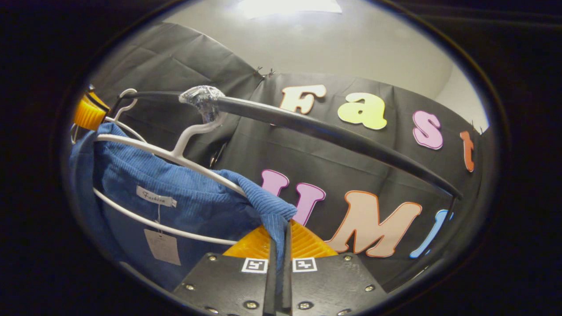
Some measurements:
what is distance of the spot at (264, 63) to the camera
Roughly is fine. Say it as you would aloud.
One thousand three millimetres
Which is the closer of the two, the spot at (226, 121) or the spot at (261, 116)?
The spot at (261, 116)
What distance separates the spot at (238, 81) from the camera? Roughly is fine. Say it as you would aloud.
Seven hundred seventy millimetres
Which is more close to camera, the spot at (298, 76) or the spot at (290, 212)?
The spot at (290, 212)
Could you estimate how far the spot at (261, 176) is from the camera? Roughly is fine. Say it as you would aloud.
Five hundred ninety-eight millimetres
